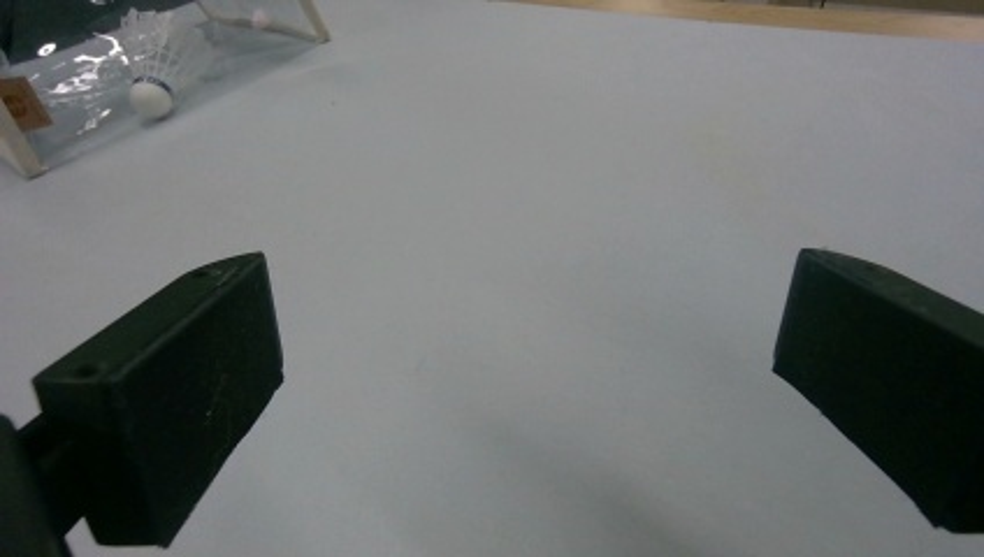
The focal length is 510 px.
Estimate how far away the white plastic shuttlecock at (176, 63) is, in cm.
38.2
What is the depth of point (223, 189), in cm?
28.9
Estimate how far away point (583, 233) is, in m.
0.22
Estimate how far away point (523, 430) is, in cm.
15.6
